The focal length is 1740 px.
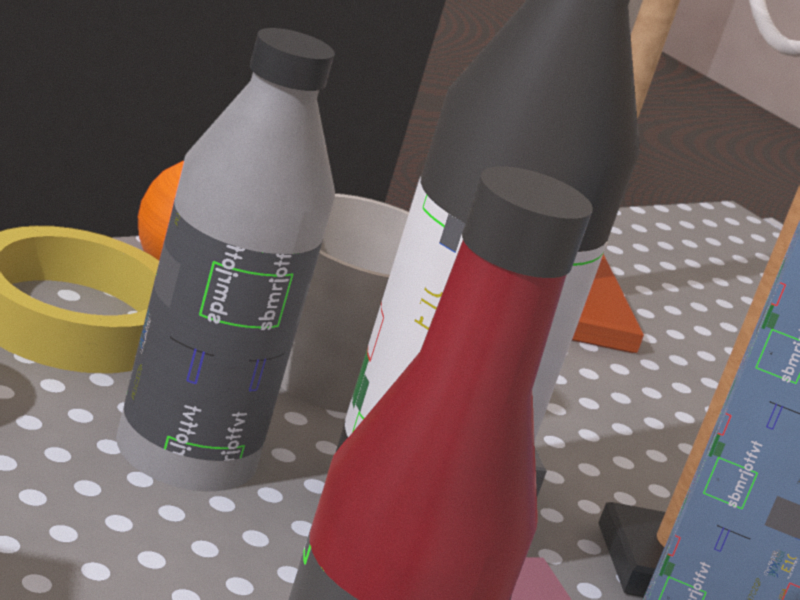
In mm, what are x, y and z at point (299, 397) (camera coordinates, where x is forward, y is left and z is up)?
(800, 46, -45)

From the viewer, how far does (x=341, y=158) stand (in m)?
1.481

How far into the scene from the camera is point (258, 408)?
70.2 cm

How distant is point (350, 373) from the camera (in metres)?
0.788

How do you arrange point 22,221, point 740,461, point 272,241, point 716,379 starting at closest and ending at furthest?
point 740,461
point 272,241
point 716,379
point 22,221

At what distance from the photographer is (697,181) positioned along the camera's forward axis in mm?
3405

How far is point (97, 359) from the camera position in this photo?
766 mm

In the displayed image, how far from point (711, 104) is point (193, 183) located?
339.4 cm

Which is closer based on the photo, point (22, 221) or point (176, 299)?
point (176, 299)

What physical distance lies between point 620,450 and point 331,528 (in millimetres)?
395

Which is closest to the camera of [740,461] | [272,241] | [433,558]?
[433,558]

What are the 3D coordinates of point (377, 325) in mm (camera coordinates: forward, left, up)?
(685, 9, -10)

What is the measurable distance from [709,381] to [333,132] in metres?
0.589

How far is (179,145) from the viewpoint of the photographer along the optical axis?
4.470ft

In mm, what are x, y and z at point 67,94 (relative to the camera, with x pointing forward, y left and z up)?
(1272, 244, 151)

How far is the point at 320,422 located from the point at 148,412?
0.360 ft

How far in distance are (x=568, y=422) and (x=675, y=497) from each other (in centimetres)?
12.6

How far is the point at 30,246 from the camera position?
0.820 meters

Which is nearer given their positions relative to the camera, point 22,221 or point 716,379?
point 716,379

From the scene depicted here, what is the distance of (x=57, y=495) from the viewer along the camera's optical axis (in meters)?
0.677

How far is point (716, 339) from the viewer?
1.005 m

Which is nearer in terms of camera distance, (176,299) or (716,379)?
(176,299)

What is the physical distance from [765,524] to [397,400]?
0.667 feet
